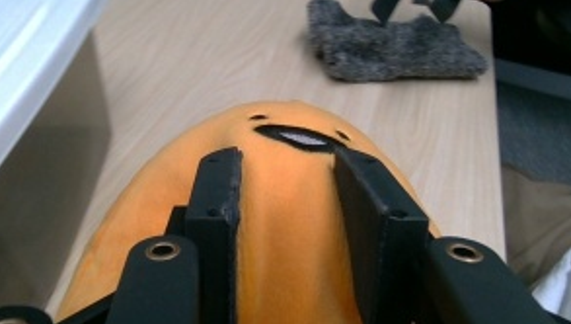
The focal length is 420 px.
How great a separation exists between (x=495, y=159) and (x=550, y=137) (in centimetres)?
122.9

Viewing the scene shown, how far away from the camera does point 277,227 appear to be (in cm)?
10.0

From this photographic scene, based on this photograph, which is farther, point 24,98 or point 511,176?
point 511,176

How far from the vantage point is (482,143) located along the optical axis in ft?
1.219

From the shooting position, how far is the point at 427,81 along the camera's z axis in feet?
1.426

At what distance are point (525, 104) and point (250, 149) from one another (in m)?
1.624

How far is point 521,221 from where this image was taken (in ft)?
1.402

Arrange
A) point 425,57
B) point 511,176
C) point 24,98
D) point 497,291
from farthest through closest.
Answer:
point 511,176 > point 425,57 > point 24,98 > point 497,291

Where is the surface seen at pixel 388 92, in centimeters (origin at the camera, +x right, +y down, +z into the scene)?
(9.9, -6.7, 41.8)

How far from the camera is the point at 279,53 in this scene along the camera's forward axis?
46.5 centimetres

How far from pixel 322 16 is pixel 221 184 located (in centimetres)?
40.2

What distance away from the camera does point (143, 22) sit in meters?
0.513

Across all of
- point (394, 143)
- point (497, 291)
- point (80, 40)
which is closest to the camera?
point (497, 291)

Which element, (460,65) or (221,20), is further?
(221,20)

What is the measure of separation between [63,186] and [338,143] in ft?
0.677

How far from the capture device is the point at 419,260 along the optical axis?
0.257 feet

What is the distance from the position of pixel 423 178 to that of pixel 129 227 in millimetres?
264

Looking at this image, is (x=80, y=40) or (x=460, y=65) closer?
(x=80, y=40)

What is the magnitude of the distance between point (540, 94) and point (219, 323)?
174.7 cm

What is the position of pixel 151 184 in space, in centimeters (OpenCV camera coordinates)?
(-4.5, 0.7, 13.7)

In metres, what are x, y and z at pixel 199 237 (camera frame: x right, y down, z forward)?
(-0.016, 0.013, 0.075)

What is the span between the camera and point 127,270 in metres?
0.064

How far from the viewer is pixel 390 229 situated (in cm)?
7.8
